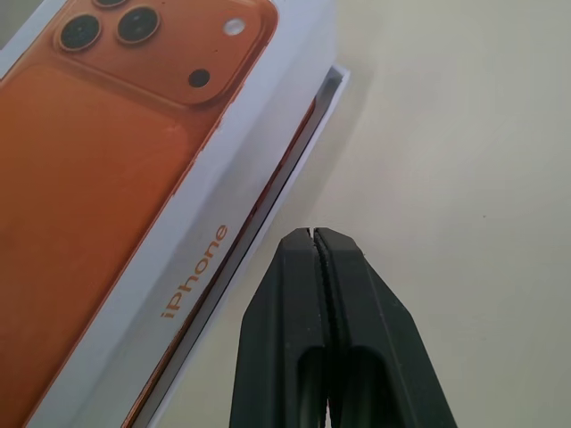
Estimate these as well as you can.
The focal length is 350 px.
**Range to the spot at pixel [45, 26]? Give it in cm.**
10.3 centimetres

**From the camera's point of view, which is nearer: the spot at pixel [366, 160] or the spot at pixel [332, 306]?**
the spot at pixel [332, 306]

**distance from camera to the spot at pixel [116, 48]? Give it in cm.**
9.7 centimetres

**Camera-to-box at [329, 100] range? Give it in cm.**
12.6 centimetres

**What depth does the camera see the spot at pixel [81, 227] at? Give it in cm.**
8.4 centimetres

**How far away does the spot at pixel [23, 69] sit from the point where this was shot? Give it in cm.**
10.1 centimetres

**What's the distance to the spot at pixel [15, 69] from the camera position? Give it in cm.**
10.2 centimetres

**Distance between the spot at pixel [366, 160] and the box at [329, 100] please
Give it in cm.**
2.6 centimetres

